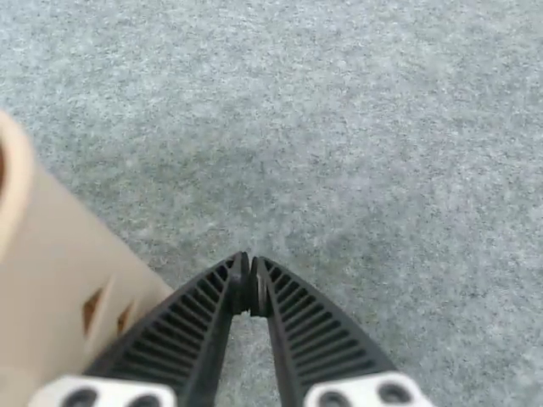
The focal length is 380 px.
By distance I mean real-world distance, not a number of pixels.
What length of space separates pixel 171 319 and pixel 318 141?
16.7cm

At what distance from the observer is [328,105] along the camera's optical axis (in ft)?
0.829

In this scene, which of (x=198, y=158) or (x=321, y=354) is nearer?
(x=321, y=354)

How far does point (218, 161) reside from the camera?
0.234 meters

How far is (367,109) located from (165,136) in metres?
0.131

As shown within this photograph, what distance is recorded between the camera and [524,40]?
27.7 cm

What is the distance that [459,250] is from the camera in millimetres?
211

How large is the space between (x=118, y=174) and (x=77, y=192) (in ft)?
0.080

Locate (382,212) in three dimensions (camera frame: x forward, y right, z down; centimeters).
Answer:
(22.0, 6.5, 0.7)

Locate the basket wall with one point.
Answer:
[51,255]

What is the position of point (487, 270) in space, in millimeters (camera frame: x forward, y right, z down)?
(206, 117, 37)

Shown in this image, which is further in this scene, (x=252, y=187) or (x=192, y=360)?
(x=252, y=187)

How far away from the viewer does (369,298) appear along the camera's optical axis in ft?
0.657

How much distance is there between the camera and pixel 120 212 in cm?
22.0

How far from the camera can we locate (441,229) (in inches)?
8.50

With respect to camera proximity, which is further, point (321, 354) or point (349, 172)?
point (349, 172)

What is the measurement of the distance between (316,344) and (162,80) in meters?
0.221

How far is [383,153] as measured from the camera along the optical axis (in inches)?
9.34
